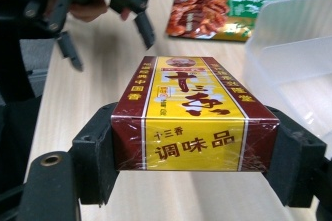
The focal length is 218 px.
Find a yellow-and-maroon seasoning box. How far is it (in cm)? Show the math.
Position in the image: (189, 116)
Edge pixels: (113, 112), (273, 114)
Apparent size = √((273 - 113)² + (114 - 112)²) = 160 px
True size ≈ 5.9 cm
Depth = focal length · true size / apparent size = 218 · 5.9 / 160 = 8.0 cm
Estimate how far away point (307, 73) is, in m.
0.28
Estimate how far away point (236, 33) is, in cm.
33.9
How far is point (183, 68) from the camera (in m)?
0.17
